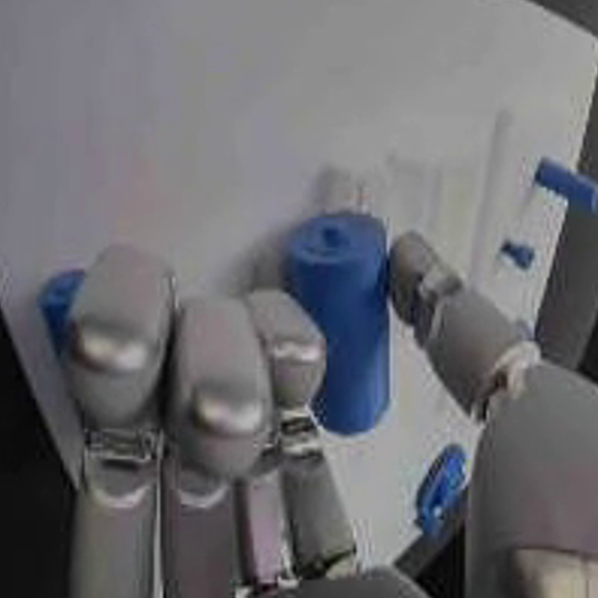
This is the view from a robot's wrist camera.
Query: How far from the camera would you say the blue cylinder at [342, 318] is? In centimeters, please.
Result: 13
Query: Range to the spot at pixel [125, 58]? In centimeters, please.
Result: 9
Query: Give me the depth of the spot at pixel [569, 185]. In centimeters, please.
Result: 21
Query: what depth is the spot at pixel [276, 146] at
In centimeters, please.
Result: 13
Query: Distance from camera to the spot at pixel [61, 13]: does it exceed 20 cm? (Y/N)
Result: N
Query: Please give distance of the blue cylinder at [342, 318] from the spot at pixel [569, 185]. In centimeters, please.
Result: 18
